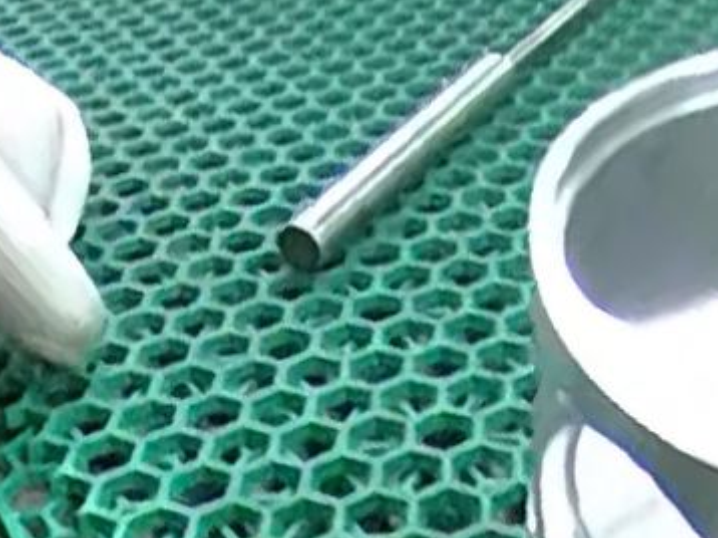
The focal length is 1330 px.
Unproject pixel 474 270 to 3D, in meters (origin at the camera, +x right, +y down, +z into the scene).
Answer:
(0.024, 0.000, 0.274)

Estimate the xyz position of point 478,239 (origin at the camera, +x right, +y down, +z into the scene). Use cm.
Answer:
(2.6, -0.6, 28.4)

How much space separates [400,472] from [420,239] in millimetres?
75

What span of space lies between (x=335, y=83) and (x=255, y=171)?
48mm

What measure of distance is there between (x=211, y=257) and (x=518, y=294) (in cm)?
6.8

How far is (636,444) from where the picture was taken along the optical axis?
12.1 centimetres

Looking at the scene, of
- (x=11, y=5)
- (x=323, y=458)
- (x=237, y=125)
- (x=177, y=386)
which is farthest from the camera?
(x=11, y=5)

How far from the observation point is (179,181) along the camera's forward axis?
0.316 meters

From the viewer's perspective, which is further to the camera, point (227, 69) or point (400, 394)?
point (227, 69)

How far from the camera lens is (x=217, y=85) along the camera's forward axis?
36.3 centimetres

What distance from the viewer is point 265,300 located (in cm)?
27.2

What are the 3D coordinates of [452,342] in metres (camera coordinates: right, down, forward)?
(0.018, 0.014, 0.252)

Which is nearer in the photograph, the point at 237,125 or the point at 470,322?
the point at 470,322

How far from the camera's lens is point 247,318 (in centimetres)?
26.7

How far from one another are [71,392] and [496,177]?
0.110m

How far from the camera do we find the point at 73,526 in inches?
8.72

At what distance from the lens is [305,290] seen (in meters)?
0.274

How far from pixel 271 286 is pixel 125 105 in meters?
0.100

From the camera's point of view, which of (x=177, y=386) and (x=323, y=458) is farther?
(x=177, y=386)

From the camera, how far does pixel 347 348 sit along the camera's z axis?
0.834 feet

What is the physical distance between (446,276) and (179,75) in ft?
0.427

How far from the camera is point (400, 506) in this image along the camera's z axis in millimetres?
217

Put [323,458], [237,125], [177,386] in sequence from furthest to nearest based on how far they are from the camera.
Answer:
[237,125]
[177,386]
[323,458]
